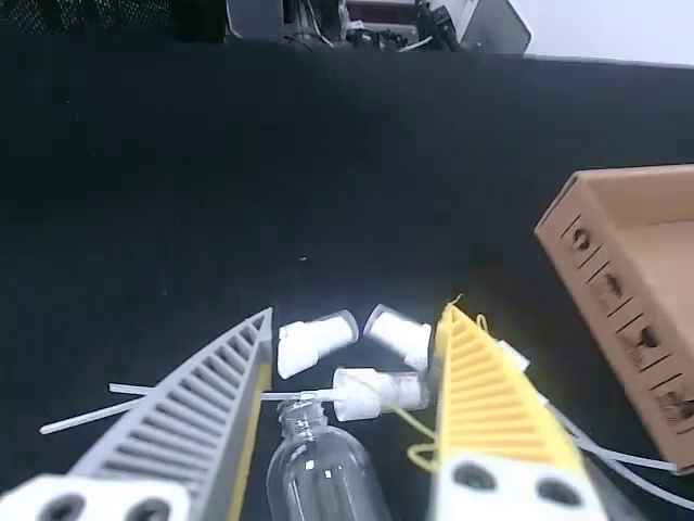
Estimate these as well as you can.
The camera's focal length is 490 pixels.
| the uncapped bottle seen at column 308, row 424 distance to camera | 213 mm. |
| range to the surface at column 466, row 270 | 289 mm. |
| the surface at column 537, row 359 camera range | 259 mm. |
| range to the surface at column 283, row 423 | 219 mm. |
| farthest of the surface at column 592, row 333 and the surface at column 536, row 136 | The surface at column 536, row 136. |
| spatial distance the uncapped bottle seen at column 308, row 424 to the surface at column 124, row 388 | 83 mm. |
